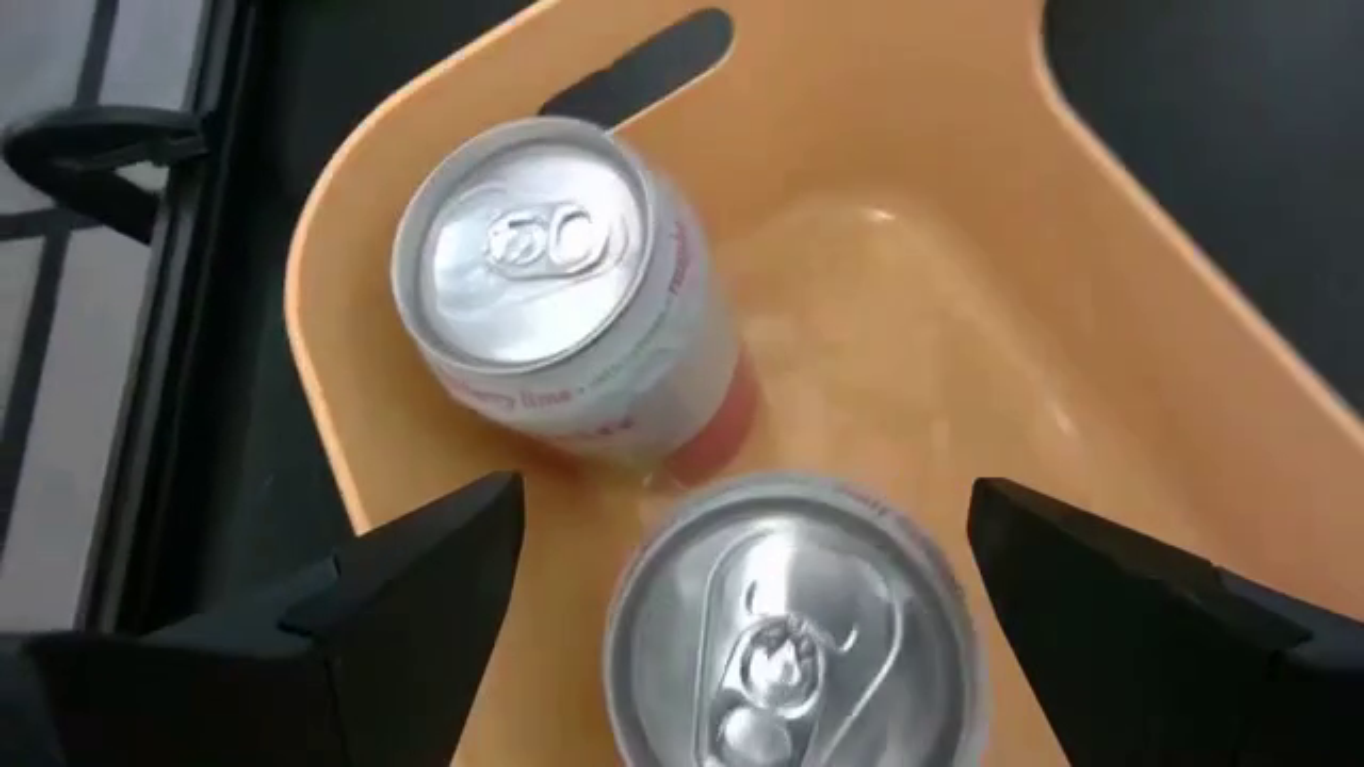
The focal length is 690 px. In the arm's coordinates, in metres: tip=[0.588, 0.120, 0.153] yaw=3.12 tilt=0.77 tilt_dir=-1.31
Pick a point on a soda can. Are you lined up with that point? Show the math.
Soda can: at (793, 659)
Going straight down, the gripper lands at: (756, 515)
Gap right in the picture ≈ 0.004 m
Gap up in the picture ≈ -0.022 m
Picture right, in the arm's axes = (cos(yaw), sin(yaw)) = (cos(3.12), sin(3.12)) = (-1.000, 0.022)
Picture up, in the arm's axes = (-sin(yaw), cos(yaw)) = (-0.022, -1.000)
Move = gap right * picture right + gap up * picture up = 0.004 * (-1.000, 0.022) + (-0.022) * (-0.022, -1.000) = (-0.004, 0.022) m
Target = tip + move = (0.588, 0.120) + (-0.004, 0.022) = (0.584, 0.142) m
Length of the move = sqrt((-0.004)^2 + 0.022^2) = 0.022 m
Lined up (within 0.02 m)? 0.022 >= 0.02, so no
